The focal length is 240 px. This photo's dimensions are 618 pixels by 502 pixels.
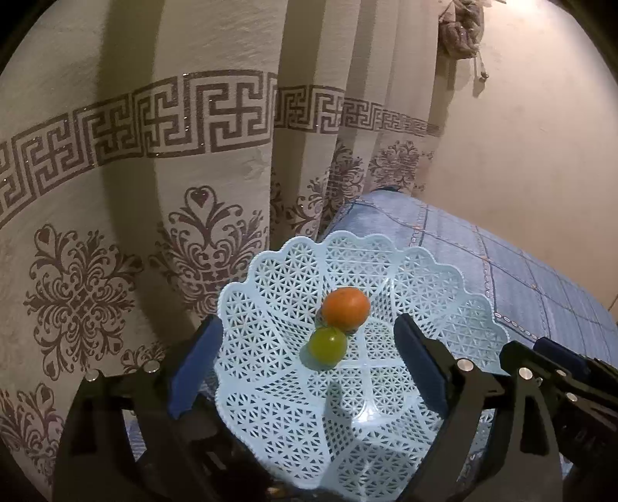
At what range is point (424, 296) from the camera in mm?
207

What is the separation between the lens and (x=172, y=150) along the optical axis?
0.375 ft

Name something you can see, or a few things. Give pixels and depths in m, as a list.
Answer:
- orange fruit (346,306): 0.183 m
- green fruit (327,346): 0.158 m
- cream curtain (154,173): 0.125 m

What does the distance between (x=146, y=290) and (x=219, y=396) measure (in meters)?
0.156

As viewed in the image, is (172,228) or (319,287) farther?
(319,287)

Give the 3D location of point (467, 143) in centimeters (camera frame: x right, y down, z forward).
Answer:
(71.4, -49.3, 79.7)

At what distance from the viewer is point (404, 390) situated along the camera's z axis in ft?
0.502

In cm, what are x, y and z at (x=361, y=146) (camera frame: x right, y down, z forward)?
(9.1, -17.9, 36.1)

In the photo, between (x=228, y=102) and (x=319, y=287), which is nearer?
(x=228, y=102)

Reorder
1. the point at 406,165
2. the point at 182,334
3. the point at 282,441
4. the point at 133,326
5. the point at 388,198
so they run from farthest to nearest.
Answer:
the point at 406,165
the point at 388,198
the point at 182,334
the point at 133,326
the point at 282,441

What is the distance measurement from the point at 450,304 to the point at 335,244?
12.5 centimetres

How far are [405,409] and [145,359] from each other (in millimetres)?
284

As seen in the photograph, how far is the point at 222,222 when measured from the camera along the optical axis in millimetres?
151

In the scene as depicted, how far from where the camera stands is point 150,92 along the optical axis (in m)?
0.095

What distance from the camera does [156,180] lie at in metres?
0.127

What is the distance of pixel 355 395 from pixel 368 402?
12 mm

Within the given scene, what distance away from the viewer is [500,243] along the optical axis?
0.386 m

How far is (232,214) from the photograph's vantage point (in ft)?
0.503
